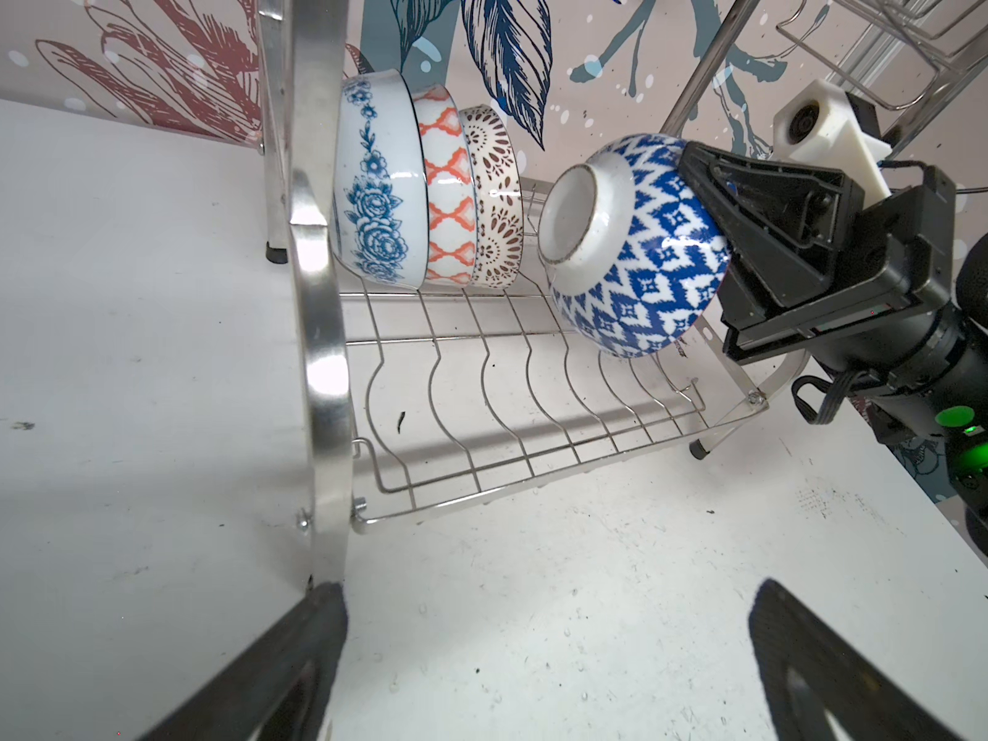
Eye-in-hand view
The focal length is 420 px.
In this gripper-camera shot, is the blue bowl located at [648, 257] positioned within 0.06 metres of the fingertips, measured point to point?
no
Which way along the image's horizontal axis does the dotted bowl located at [499, 205] need to go to meet the blue bowl located at [648, 257]? Reply with left or right.
right
Gripper should avoid the dotted bowl located at [499, 205]. Up or down in the image?
down
